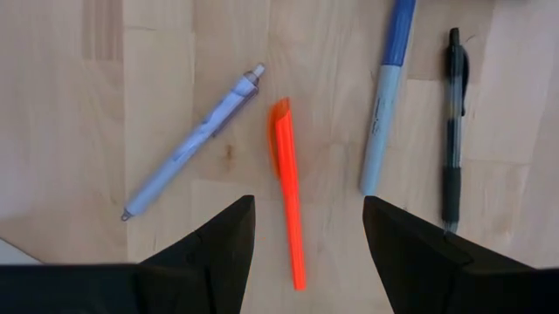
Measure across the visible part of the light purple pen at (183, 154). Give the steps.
True size ≈ 15.0 cm
Opposite edges: (122, 220), (264, 68)
Size in the image = √((264 − 122)² + (220 − 68)²) = 208 px
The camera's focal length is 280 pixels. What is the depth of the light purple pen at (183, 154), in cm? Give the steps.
Distance from the camera = focal length × true size ÷ size in the image = 280 × 15.0 ÷ 208 = 20.2 cm
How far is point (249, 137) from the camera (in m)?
0.196
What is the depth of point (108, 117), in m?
0.194
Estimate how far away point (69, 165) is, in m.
0.200
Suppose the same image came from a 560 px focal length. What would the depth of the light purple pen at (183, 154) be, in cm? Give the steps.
Distance from the camera = focal length × true size ÷ size in the image = 560 × 15.0 ÷ 208 = 40.4 cm
